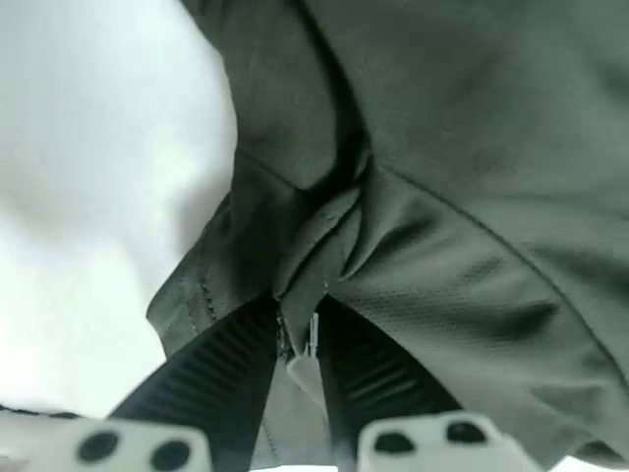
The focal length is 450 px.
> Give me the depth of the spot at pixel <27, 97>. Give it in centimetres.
Around 11.2 cm
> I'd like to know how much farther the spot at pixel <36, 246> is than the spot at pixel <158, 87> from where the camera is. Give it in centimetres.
Around 2.6 cm
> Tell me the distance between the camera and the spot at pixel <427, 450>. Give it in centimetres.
Around 7.1 cm
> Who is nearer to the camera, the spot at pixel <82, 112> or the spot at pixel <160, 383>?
The spot at pixel <160, 383>
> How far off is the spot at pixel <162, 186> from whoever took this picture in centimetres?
Around 12.2 cm
